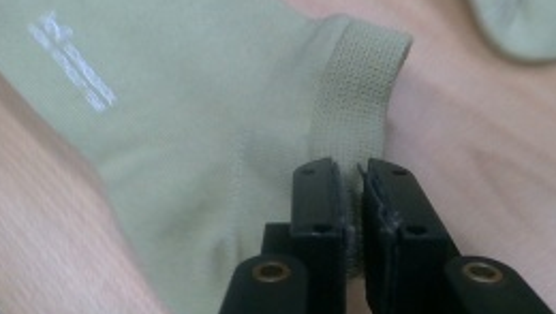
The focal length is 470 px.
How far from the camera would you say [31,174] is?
5.66 inches

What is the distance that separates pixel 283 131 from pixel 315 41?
0.03 m

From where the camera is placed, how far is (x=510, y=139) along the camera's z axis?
0.14 metres

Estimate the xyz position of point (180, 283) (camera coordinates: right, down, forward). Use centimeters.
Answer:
(-2.2, 2.9, 10.6)

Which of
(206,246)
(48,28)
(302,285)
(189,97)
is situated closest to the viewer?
(302,285)

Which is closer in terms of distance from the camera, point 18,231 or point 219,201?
point 219,201

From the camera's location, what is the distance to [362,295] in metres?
0.10

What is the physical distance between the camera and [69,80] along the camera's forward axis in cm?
13.8

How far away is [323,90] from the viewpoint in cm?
11.3

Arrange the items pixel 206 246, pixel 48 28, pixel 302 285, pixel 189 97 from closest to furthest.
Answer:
pixel 302 285
pixel 206 246
pixel 189 97
pixel 48 28

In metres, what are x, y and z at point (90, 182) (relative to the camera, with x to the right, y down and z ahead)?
(-0.053, 0.008, 0.136)

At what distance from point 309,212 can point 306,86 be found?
0.04 m

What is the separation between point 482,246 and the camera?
12.4cm

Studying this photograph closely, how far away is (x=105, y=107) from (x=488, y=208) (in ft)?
0.36

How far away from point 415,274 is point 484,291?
0.01 metres

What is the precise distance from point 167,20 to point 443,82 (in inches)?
3.40

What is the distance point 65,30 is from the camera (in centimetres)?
14.8

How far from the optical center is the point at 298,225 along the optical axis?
7.8cm

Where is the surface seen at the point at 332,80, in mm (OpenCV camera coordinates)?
(13, -18, 113)

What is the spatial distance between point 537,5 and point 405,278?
123 millimetres

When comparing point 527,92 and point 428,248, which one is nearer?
point 428,248

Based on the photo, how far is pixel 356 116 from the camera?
11.0 cm

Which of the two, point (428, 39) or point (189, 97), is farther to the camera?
point (428, 39)
